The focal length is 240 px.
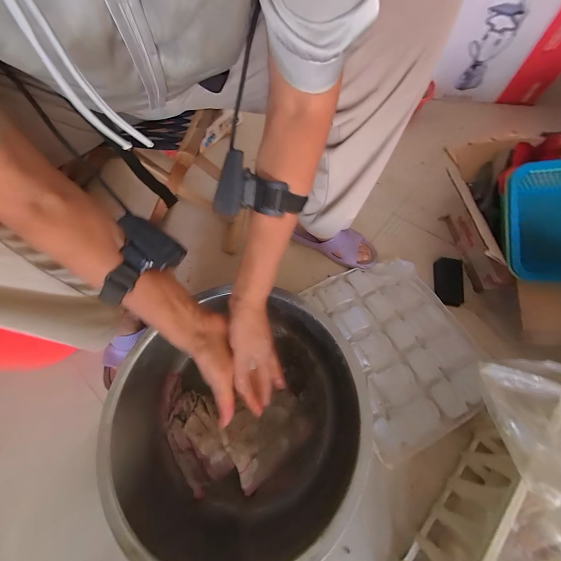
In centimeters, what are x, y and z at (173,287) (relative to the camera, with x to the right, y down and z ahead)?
(-13.0, 0.8, 28.6)

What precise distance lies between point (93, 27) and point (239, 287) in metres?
0.227

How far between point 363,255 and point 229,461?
50.7 cm

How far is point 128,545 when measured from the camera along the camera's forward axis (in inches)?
10.95

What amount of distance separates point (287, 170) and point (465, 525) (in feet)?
1.654

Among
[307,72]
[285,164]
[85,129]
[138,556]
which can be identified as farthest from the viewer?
[85,129]

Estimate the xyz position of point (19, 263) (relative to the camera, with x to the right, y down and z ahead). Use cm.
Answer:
(-28.0, -1.9, 25.3)

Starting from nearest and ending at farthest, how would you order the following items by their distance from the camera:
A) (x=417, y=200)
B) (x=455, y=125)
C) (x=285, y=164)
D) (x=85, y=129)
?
(x=285, y=164) → (x=85, y=129) → (x=417, y=200) → (x=455, y=125)

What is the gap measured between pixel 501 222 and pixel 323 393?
493 millimetres

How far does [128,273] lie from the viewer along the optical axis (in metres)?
0.259

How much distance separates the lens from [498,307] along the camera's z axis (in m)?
0.505

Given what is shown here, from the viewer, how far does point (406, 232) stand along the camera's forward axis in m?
0.645

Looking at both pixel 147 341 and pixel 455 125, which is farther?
pixel 455 125

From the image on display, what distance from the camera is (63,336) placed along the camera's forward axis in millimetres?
336

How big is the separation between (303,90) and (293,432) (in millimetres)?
501

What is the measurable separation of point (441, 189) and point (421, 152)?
20.1 cm

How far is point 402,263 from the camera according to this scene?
0.563 meters

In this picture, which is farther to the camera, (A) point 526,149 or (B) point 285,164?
(A) point 526,149

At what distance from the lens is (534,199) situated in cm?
66.0

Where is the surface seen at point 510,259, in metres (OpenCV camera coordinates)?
(0.439, -0.041, 0.451)

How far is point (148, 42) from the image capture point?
16.1 centimetres

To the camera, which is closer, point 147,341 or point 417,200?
point 147,341

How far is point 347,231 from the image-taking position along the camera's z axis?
59.3 cm
